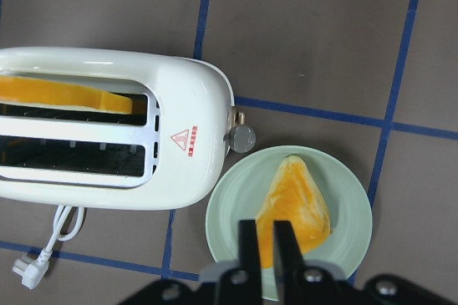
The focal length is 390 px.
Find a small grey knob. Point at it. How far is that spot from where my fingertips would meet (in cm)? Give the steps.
Where the fingertips would meet: pixel (263, 244), depth ≈ 16.0 cm
Small grey knob: pixel (241, 137), depth ≈ 33.2 cm
Ahead = object depth - fingertip depth = 33.2 - 16.0 = 17.2 cm
Right of the fingertips ≈ -0.6 cm
Down from the fingertips ≈ -3.0 cm
Total distance = √(ahead² + right² + down²) = √(17.2² + (-0.6)² + (-3.0)²) = 17.5 cm
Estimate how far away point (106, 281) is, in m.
0.509
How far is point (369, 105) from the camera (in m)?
0.465
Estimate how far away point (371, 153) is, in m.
0.473
